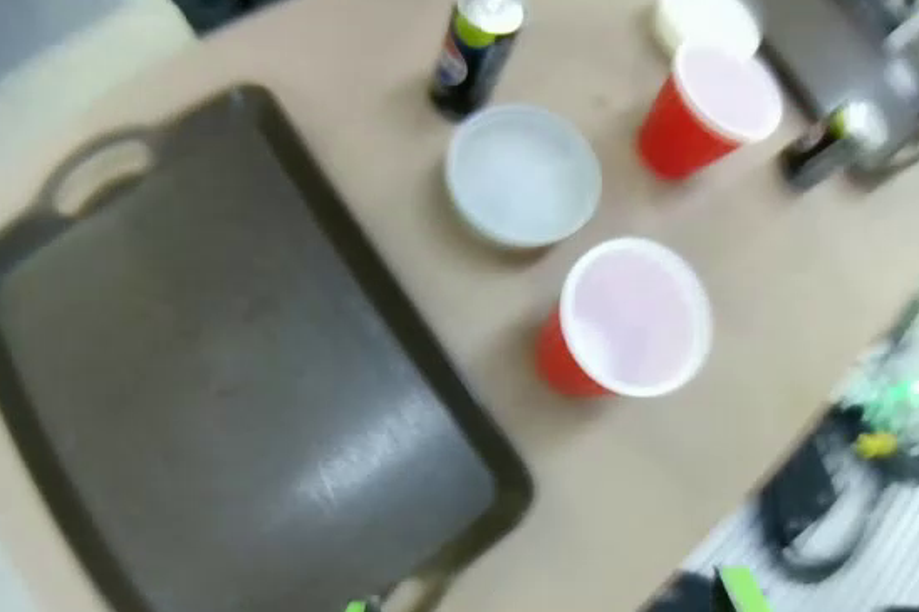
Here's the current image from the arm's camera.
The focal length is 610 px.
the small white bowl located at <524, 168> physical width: 12.0 cm
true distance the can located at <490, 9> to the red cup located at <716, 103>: 18.6 cm
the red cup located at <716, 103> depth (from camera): 42.5 cm
